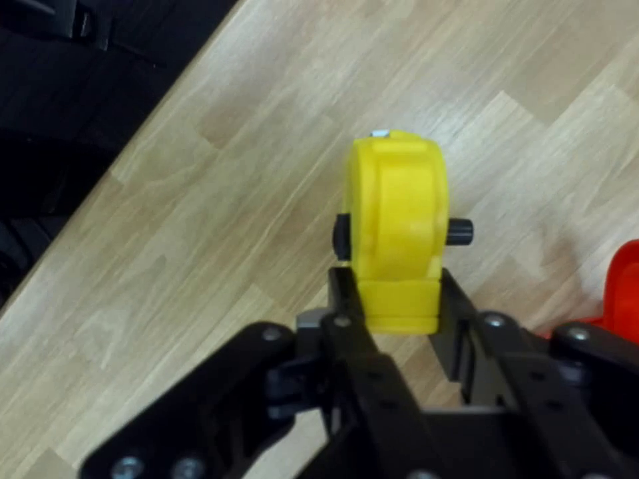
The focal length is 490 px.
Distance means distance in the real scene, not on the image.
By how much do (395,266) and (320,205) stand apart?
0.306 ft

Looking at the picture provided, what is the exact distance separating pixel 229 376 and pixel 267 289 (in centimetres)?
14.3

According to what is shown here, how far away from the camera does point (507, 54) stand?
225mm

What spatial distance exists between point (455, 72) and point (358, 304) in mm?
140

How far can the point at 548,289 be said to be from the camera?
23.4 cm

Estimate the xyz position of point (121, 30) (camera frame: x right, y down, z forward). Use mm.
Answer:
(-423, -447, 1032)

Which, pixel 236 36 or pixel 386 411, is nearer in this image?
pixel 386 411

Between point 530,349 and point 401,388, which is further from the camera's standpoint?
point 530,349

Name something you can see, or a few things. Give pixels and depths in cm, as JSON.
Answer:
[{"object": "yellow measuring tape", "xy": [400, 213], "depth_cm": 14.6}]

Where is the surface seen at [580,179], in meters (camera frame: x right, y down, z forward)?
(0.120, -0.028, 0.228)

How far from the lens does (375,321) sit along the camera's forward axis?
155mm

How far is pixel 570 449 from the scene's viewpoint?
0.08 meters

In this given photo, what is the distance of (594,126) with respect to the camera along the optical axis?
22.5 centimetres

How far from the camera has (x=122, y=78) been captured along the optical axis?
3.420ft

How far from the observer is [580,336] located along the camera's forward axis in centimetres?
12.0

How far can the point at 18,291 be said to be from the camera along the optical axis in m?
0.26

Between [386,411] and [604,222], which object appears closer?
[386,411]

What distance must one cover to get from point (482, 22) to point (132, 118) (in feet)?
3.18
